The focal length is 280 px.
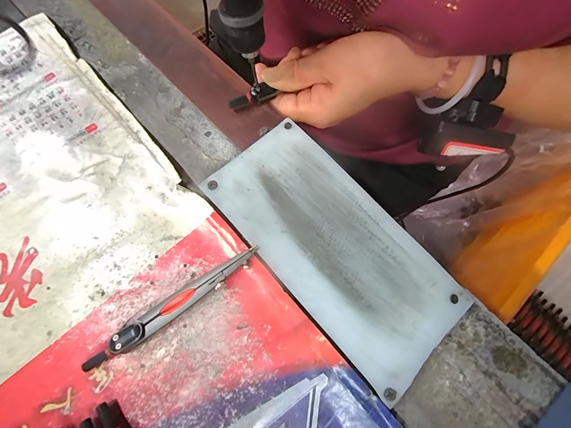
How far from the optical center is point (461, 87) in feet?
0.722

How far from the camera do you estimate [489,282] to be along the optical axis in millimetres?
413

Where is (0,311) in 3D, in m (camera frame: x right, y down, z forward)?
(-0.199, 0.068, 0.198)

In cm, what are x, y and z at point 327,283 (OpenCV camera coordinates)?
(3.0, 4.9, 19.8)

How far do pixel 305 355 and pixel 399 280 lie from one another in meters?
0.083

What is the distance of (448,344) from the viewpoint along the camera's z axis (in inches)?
7.72

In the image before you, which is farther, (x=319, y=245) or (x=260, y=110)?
(x=260, y=110)

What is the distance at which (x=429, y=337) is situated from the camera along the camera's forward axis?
0.624ft

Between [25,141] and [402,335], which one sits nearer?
[402,335]

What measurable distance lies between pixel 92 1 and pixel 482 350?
45.9 centimetres

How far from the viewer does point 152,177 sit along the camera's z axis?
227 mm

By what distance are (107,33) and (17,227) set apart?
19.8cm

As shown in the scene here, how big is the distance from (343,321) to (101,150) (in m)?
0.232

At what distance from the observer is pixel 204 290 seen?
0.194 metres

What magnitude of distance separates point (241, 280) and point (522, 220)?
1.833 ft

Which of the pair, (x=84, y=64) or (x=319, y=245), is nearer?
(x=319, y=245)

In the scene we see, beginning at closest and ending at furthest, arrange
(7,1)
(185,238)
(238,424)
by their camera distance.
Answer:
(238,424) → (185,238) → (7,1)

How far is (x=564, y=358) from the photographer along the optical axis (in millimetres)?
510

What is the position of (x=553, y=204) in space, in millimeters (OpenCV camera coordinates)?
(439, -15, 464)

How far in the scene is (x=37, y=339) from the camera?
19.2 centimetres

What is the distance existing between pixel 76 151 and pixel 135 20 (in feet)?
0.483

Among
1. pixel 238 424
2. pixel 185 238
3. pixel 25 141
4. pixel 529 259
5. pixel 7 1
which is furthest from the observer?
pixel 529 259

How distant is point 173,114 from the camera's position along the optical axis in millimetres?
249
